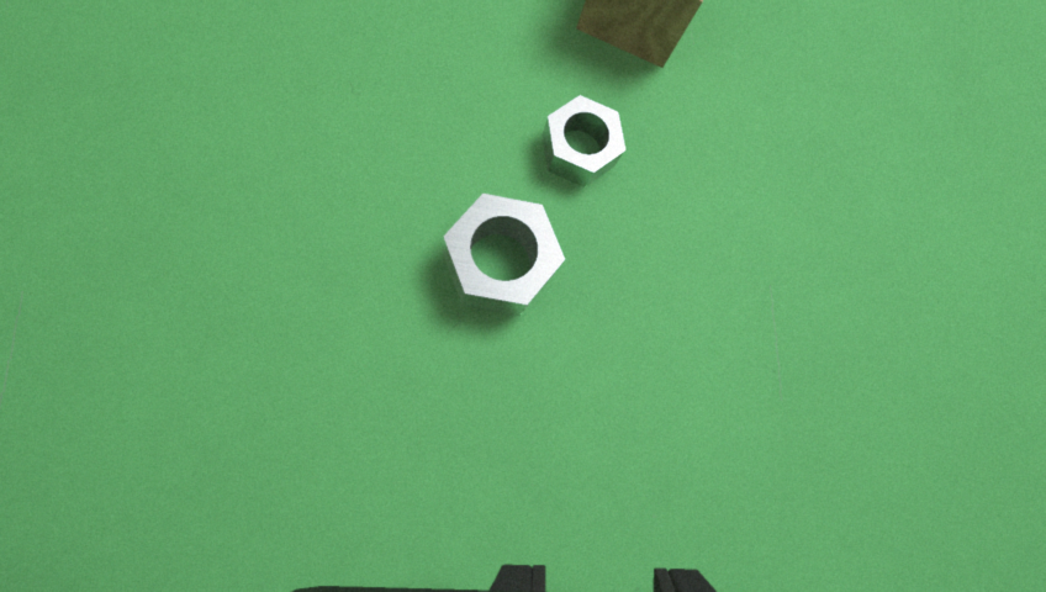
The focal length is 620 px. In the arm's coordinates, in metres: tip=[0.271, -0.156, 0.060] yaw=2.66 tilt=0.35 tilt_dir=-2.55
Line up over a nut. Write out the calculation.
Nut: pixel (511, 225)
Spot straight below the gripper: (561, 550)
Gap right in the picture ≈ -0.015 m
Gap up in the picture ≈ 0.079 m
Picture right, in the arm's axes = (cos(yaw), sin(yaw)) = (cos(2.66), sin(2.66)) = (-0.886, 0.463)
Picture up, in the arm's axes = (-sin(yaw), cos(yaw)) = (-0.463, -0.886)
Move = gap right × picture right + gap up × picture up = -0.015 × (-0.886, 0.463) + 0.079 × (-0.463, -0.886) = (-0.023, -0.077) m
New position = tip + move = (0.271, -0.156) + (-0.023, -0.077) = (0.248, -0.233) m
Length of the move = √((-0.023)² + (-0.077)²) = 0.080 m
Lined up before moving (within 0.02 m)? 0.080 ≥ 0.02, so no
